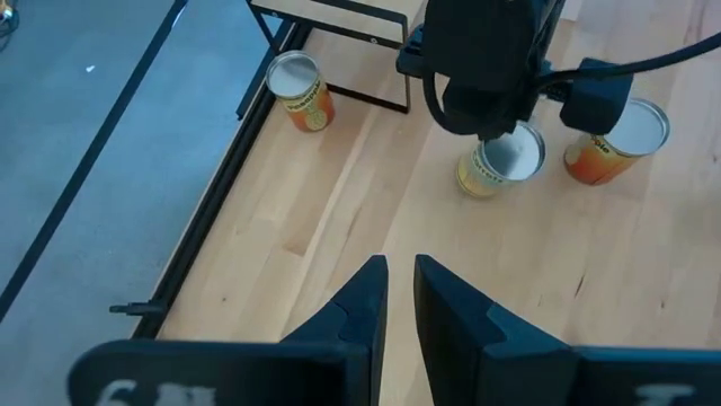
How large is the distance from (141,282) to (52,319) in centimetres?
38.9

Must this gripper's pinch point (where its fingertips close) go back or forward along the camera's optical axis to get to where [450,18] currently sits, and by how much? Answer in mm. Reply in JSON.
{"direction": "forward", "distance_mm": 85}

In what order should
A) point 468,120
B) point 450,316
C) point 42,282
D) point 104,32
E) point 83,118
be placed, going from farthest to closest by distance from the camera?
point 104,32, point 83,118, point 42,282, point 468,120, point 450,316

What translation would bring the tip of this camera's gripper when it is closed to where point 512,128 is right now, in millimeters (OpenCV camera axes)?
(99, -77, 157)

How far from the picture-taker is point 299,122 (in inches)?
20.15

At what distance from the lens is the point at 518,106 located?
0.861 ft

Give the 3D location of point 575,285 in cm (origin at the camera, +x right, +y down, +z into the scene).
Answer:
(25.4, 9.5, 43.5)

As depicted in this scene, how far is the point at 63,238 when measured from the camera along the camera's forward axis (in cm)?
151.3

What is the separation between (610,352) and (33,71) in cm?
251.4

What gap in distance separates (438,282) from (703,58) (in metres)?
0.639

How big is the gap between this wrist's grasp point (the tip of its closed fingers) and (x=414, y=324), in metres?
0.367

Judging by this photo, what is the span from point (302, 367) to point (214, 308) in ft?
1.671

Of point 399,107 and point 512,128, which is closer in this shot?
point 512,128

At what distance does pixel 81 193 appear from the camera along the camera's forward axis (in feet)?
5.125

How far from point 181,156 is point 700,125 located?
63.82 inches

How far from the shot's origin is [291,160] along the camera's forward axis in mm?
534

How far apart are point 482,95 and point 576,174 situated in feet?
0.941

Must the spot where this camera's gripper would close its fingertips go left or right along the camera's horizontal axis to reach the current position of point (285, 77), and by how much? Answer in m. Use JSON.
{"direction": "left", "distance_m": 0.109}

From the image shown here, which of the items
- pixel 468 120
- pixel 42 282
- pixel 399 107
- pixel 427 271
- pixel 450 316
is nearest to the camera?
pixel 450 316

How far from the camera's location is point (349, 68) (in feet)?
1.853

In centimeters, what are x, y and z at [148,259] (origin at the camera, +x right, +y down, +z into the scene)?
(-85.2, 21.1, 143.1)

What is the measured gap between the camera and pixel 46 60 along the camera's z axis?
5.910 ft

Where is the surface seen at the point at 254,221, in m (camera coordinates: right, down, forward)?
(-0.155, 0.021, 0.516)

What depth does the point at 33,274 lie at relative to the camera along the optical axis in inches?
58.52

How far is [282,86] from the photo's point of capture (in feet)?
1.503

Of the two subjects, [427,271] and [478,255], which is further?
[478,255]

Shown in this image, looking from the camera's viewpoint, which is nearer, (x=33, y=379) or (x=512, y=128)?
(x=512, y=128)
